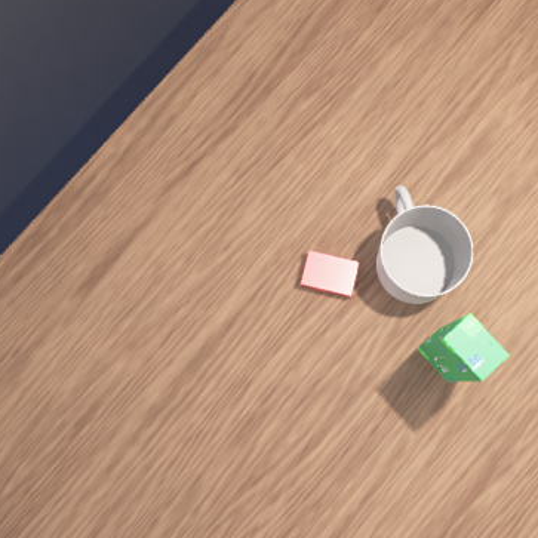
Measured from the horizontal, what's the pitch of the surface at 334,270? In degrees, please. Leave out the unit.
0
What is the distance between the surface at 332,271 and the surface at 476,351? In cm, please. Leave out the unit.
20
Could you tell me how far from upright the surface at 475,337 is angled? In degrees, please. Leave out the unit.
90
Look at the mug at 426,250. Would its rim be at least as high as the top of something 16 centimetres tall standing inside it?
No.
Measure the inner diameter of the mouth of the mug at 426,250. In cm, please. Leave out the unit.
9
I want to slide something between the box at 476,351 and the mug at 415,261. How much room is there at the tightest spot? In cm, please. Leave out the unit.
3
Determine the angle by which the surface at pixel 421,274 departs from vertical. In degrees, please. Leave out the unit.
90
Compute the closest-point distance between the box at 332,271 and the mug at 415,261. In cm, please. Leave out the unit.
2
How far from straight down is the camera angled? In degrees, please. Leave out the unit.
11
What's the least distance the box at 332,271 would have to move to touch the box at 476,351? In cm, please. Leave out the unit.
9
